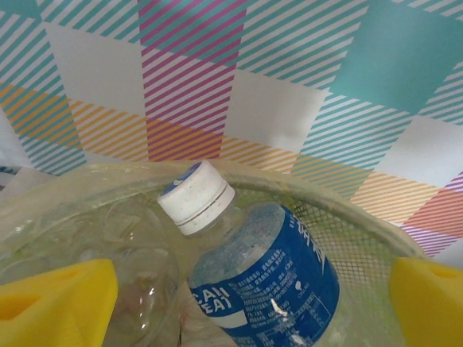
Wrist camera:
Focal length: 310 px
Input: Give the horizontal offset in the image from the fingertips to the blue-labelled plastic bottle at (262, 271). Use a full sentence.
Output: Relative to the jaws, the side-to-side position of the blue-labelled plastic bottle at (262, 271) is 5 millimetres right.
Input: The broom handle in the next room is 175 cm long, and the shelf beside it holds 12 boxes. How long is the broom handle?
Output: 175 cm
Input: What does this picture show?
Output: It shows a capped plastic bottle in a see-through container, seen between two yellow gripper fingers, with a colourful checked pattern behind.
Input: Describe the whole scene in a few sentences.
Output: A clear plastic bottle with a white cap and a blue label leans inside a translucent, rounded container, with clear plastic items to its left. Behind the container is a surface with a checked pattern in teal, orange, magenta and white. Yellow gripper fingers show at the left and right edges.
